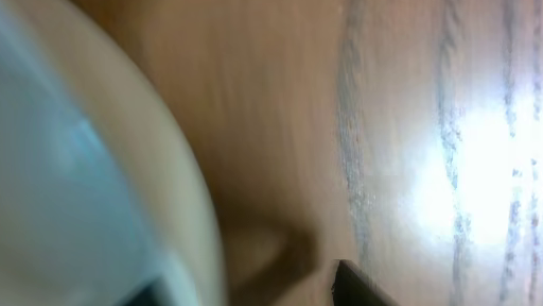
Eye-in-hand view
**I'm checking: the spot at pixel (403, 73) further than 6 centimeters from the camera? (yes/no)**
yes

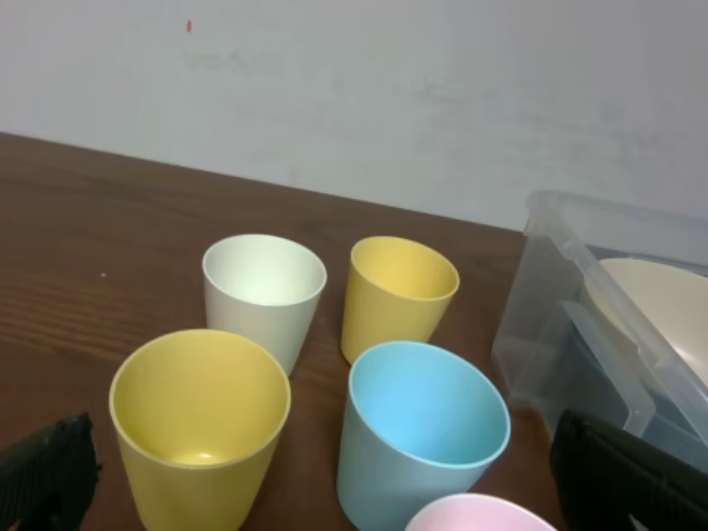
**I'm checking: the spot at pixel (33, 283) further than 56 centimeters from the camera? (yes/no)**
no

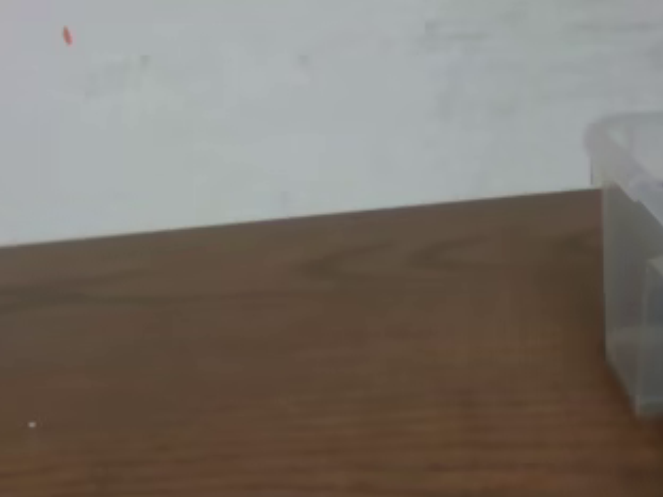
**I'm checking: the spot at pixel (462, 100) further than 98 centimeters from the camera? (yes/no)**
no

